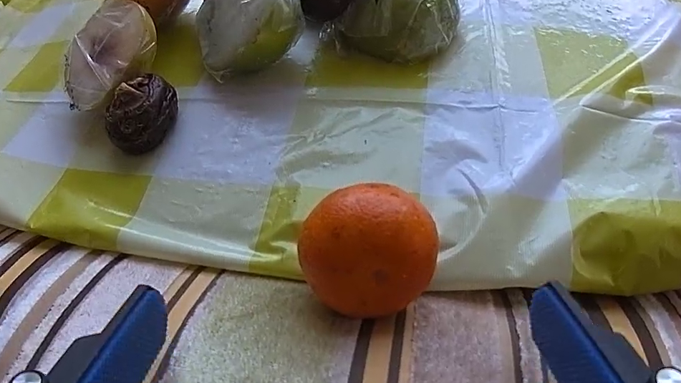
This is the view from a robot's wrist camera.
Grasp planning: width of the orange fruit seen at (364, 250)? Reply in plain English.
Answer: The width across the orange fruit seen at (364, 250) works out to 4.1 cm.
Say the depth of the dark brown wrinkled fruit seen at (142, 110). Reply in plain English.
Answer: Relative to the camera, the dark brown wrinkled fruit seen at (142, 110) sits at a depth of 17.7 cm.
